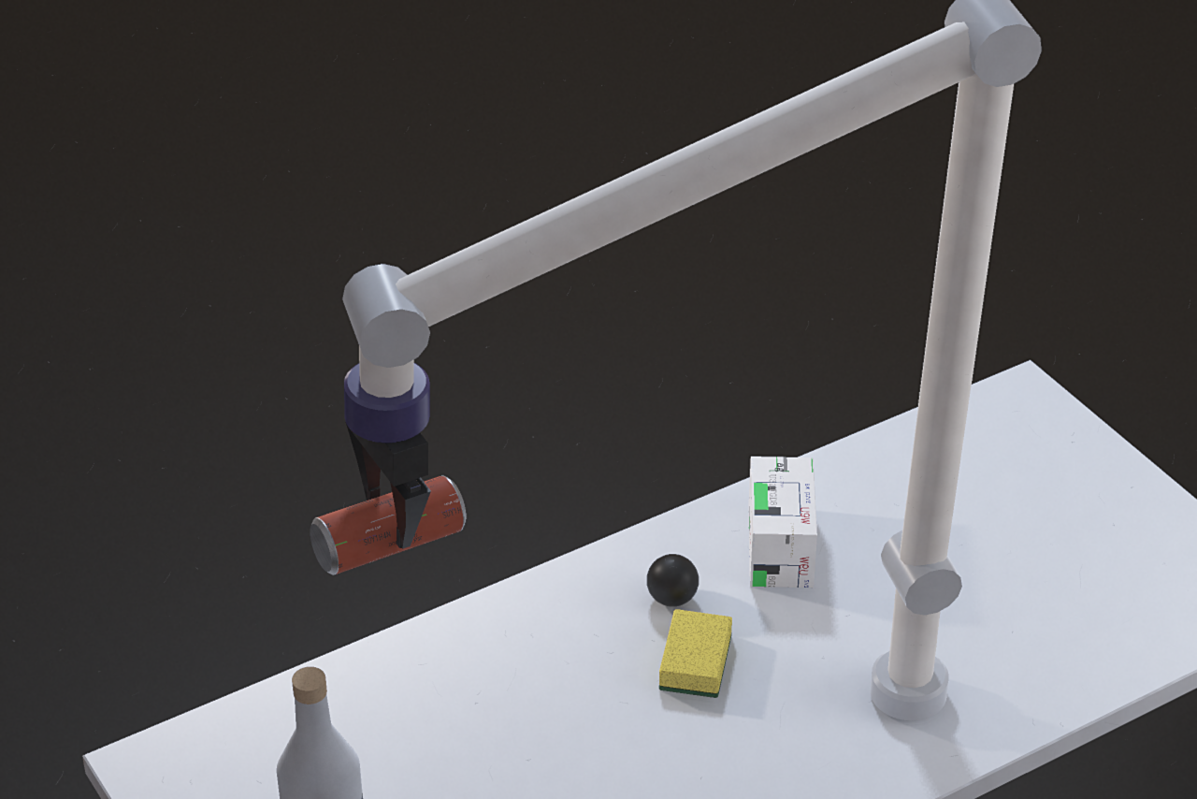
Let me know whether the box near column 782, row 522 is farther from the camera than 1m.
1. Yes 2. No
1. Yes
Can you tell how far the sponge near column 695, row 653 is from the camera?
1. 2.7m 2. 8.6m 3. 4.0m 4. 5.8m
1. 2.7m
What's the depth of the ball near column 672, row 580 in this frame?
1. 2.7m 2. 4.8m 3. 0.9m 4. 1.6m
1. 2.7m
Kindly provide the distance between the sponge near column 695, row 653 and the box near column 782, row 522.
1. 0.1m 2. 0.2m
2. 0.2m
Between pixel column 786, row 517 and the can near column 378, row 528, which is nearer the lens?
1. the can near column 378, row 528 2. pixel column 786, row 517
1. the can near column 378, row 528
Calculate the distance from the ball near column 672, row 580 to the can near column 378, row 528.
1. 0.3m 2. 0.5m
2. 0.5m
